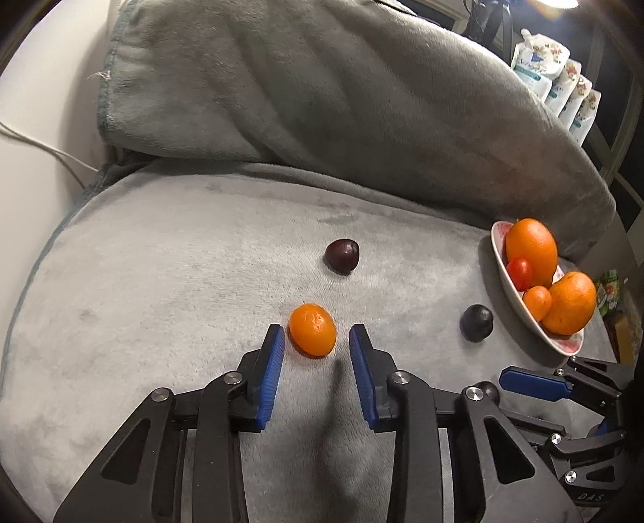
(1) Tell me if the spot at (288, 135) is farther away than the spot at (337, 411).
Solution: yep
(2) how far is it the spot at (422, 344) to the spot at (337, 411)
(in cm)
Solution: about 7.2 cm
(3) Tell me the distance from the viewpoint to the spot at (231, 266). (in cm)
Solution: about 15.2 cm
